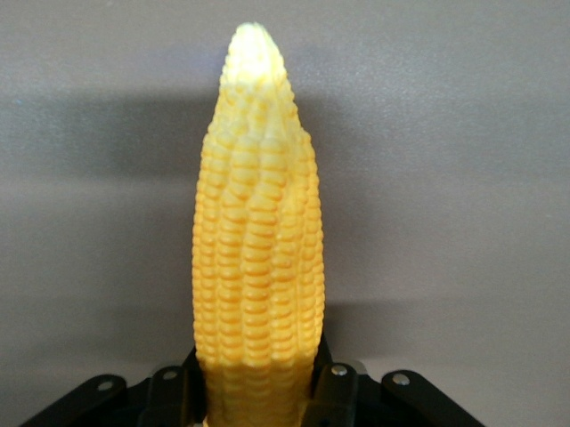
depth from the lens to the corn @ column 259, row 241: 10.7 centimeters
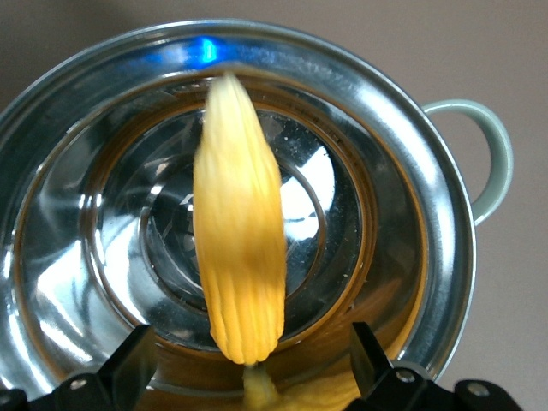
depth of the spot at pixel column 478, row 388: 9.4 centimeters
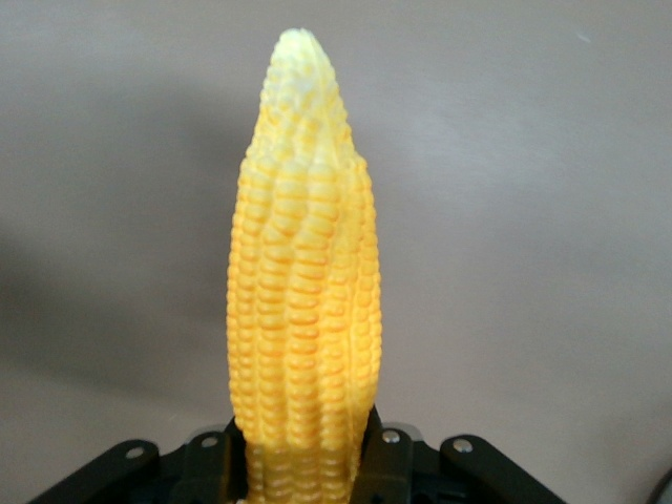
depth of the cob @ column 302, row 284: 11.1 centimeters
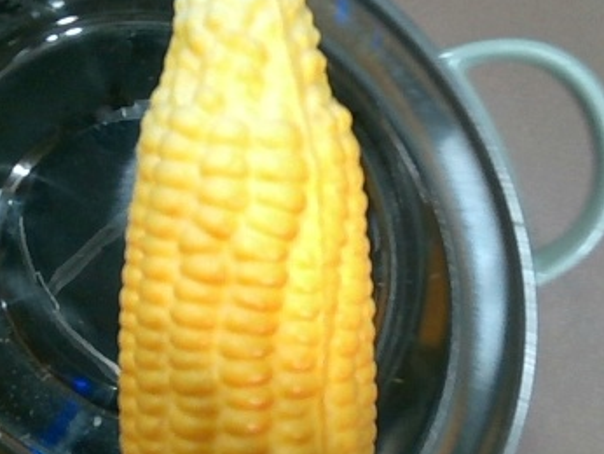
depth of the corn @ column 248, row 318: 11.2 centimeters
